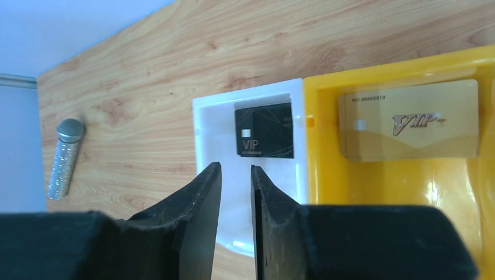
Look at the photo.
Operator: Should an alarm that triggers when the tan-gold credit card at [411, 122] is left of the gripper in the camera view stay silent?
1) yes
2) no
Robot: 1
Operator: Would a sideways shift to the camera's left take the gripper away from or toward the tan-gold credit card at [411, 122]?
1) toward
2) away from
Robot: 2
